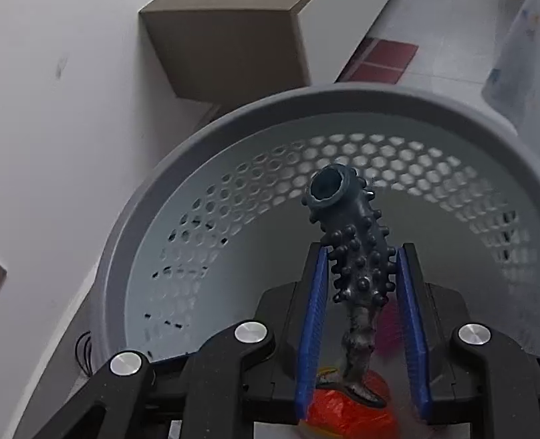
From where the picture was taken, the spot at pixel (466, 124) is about 221 millimeters away.
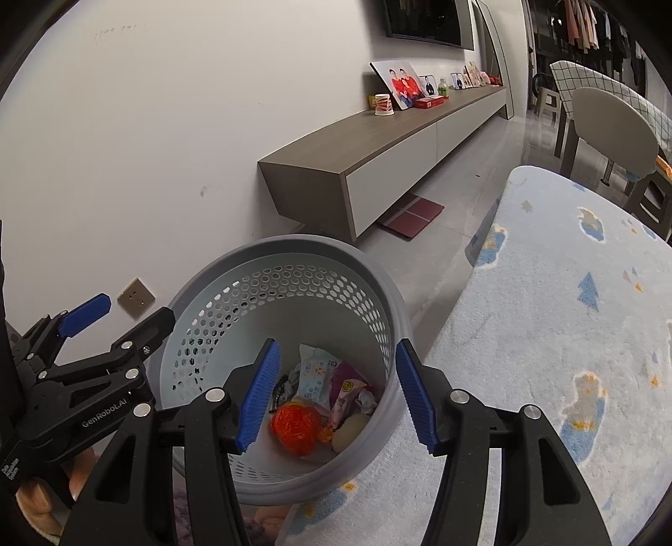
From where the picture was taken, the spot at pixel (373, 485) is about 135 millimeters away.
